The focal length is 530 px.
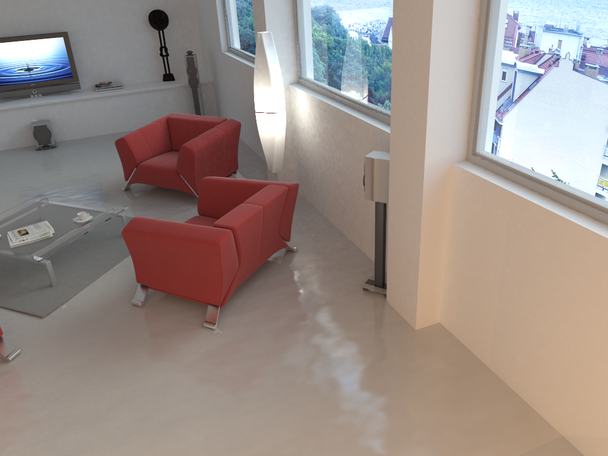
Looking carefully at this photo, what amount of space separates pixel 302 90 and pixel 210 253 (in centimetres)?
235

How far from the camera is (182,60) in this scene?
9.15 metres

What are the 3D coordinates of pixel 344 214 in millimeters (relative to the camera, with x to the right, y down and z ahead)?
(380, -130, 4922)

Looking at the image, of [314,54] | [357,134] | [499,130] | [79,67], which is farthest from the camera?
[79,67]

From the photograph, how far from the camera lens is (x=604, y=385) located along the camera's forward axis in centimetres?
249

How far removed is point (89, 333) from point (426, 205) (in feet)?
8.43

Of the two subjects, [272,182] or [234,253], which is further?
[272,182]

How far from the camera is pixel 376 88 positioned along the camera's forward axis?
413 cm

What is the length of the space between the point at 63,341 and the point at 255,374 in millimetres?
1487

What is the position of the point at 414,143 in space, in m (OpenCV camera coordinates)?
(0.67, -0.51, 3.20)

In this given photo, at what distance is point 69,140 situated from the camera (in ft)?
27.5

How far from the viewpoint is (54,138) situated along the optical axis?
8314mm

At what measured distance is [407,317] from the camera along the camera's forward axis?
377 cm

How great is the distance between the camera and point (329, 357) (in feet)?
11.5

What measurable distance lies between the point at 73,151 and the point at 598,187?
7.31m

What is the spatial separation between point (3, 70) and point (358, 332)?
7250mm

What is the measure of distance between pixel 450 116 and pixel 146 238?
2.26m

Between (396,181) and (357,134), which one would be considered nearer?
(396,181)

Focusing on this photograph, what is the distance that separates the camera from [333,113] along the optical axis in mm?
4657

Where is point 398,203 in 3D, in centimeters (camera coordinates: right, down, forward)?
(63, -17, 354)

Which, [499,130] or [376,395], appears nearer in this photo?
[499,130]

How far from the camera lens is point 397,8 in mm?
3050

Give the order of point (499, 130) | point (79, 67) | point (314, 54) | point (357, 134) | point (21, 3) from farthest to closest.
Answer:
point (79, 67) → point (21, 3) → point (314, 54) → point (357, 134) → point (499, 130)
